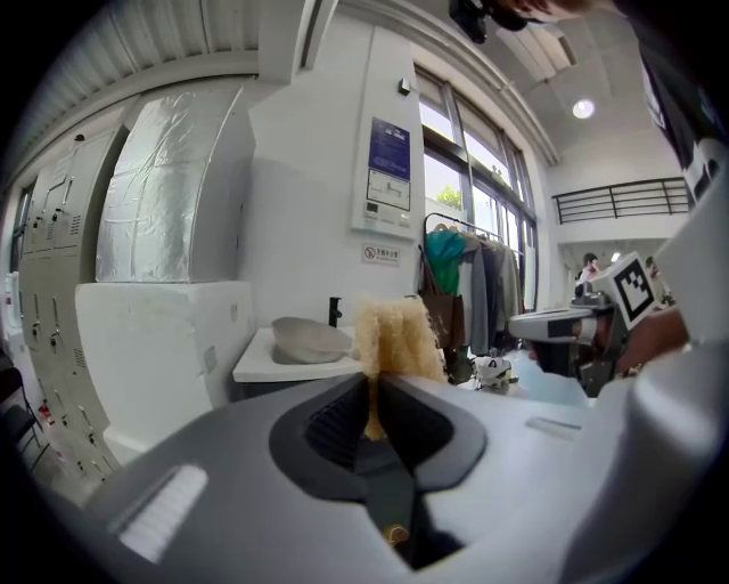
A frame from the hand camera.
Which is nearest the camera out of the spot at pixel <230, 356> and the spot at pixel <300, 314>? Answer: Going with the spot at pixel <230, 356>.
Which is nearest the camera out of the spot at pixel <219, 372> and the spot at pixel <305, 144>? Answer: Going with the spot at pixel <219, 372>.
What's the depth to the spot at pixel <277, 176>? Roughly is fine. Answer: The spot at pixel <277, 176> sits about 73 cm away.
